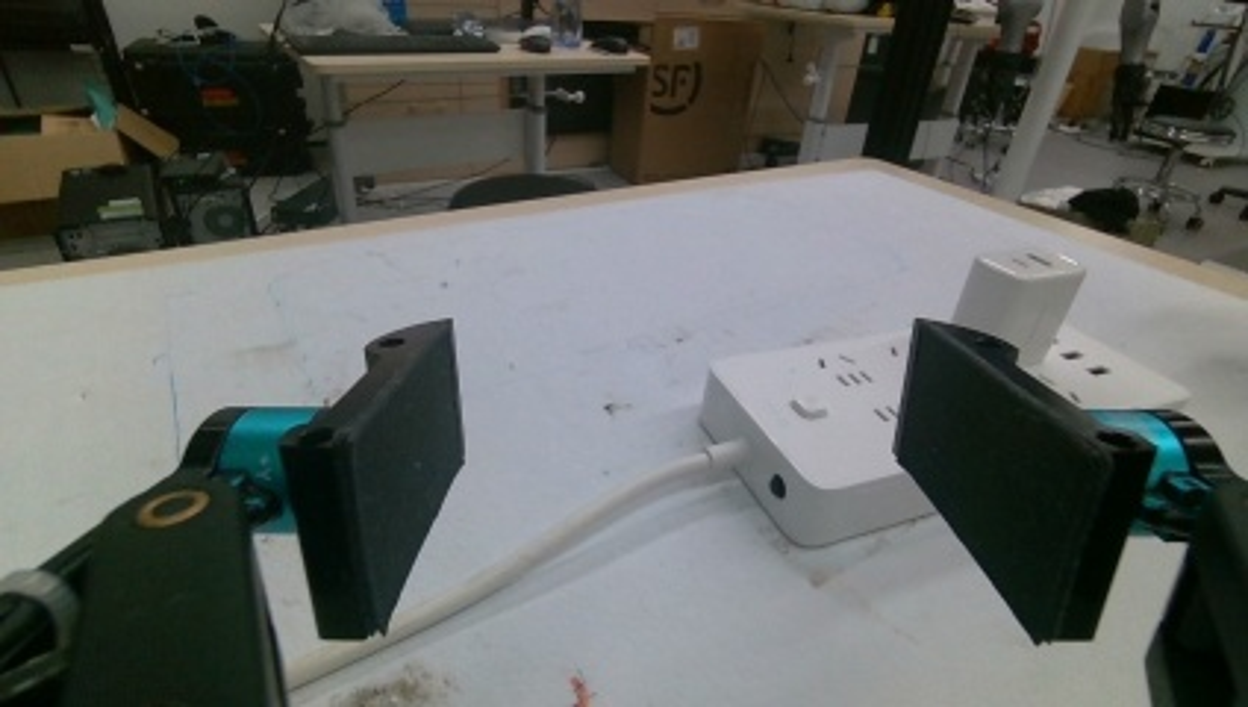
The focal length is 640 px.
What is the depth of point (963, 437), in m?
0.09
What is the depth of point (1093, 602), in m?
0.07
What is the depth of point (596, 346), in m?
0.35
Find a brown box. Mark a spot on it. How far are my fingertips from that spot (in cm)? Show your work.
Where the fingertips would meet: pixel (678, 395), depth ≈ 11.4 cm
Brown box: pixel (681, 101), depth ≈ 261.9 cm
Forward = object depth - fingertip depth = 261.9 - 11.4 = 250.5 cm
Right of the fingertips ≈ 22.3 cm
Down from the fingertips ≈ -104.1 cm
Straight-line distance = sqrt(forward^2 + right^2 + down^2) = sqrt(250.5^2 + 22.3^2 + (-104.1)^2) = 272.2 cm
